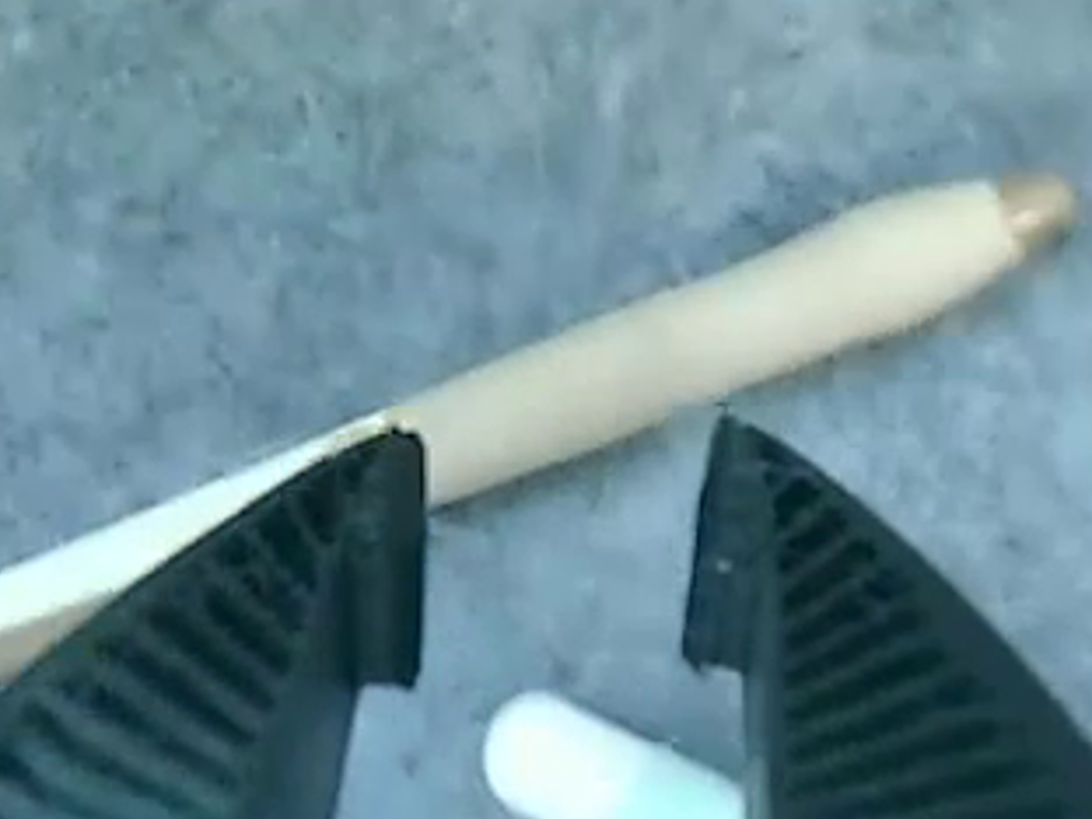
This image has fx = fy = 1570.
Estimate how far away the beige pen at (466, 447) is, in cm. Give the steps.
True span ≈ 1.1 cm
Endpoints: (441, 383), (483, 487)
Span in pixels = √((483 − 441)² + (487 − 383)²) = 112 px
Distance = focal length × true span ÷ span in pixels = 1570 × 1.1 ÷ 112 = 15.4 cm
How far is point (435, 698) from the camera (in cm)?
16.4
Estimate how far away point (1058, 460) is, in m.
0.14
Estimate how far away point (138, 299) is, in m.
0.17
